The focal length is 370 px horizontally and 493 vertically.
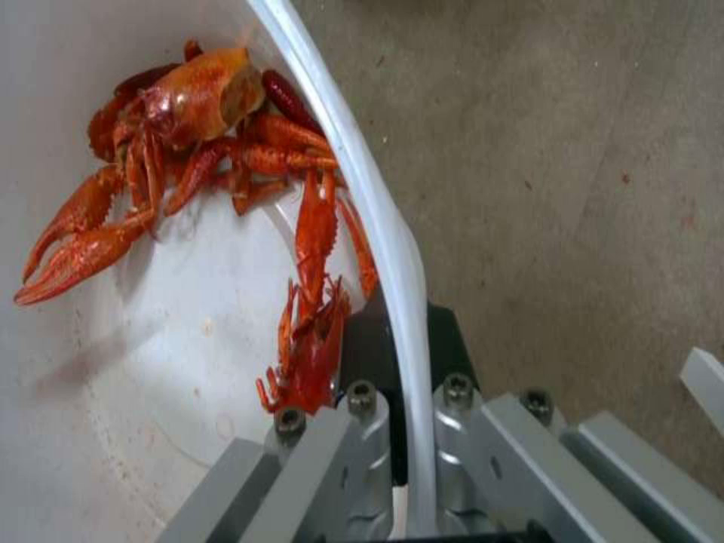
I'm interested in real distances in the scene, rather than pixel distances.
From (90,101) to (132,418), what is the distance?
125 mm

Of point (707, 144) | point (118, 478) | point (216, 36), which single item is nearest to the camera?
point (216, 36)

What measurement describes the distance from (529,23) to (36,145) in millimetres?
748

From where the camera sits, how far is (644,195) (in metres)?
0.640

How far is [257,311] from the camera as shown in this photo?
18.5 centimetres

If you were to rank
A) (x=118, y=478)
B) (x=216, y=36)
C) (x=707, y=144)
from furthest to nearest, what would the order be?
(x=707, y=144), (x=118, y=478), (x=216, y=36)

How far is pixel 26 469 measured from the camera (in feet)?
0.592

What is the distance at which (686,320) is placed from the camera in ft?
2.076

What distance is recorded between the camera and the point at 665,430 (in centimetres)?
66.0

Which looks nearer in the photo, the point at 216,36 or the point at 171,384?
the point at 216,36

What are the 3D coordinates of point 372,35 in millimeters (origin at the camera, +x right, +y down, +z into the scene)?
(24, -374, 772)

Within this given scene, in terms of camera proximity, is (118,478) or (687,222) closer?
(118,478)

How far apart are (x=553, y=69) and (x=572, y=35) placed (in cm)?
5.0

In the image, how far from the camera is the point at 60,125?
0.561ft

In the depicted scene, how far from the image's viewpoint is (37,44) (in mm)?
152

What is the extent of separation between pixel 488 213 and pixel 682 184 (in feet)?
1.041

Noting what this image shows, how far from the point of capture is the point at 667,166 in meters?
0.627

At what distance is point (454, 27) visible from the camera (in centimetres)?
71.8

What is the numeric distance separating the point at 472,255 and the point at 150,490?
0.660m

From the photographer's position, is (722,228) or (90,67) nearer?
(90,67)

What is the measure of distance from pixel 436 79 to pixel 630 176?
0.375 metres

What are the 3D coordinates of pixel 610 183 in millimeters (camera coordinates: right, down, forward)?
(448, -119, 655)

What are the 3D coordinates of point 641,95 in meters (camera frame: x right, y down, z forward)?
(0.486, -0.230, 0.630)
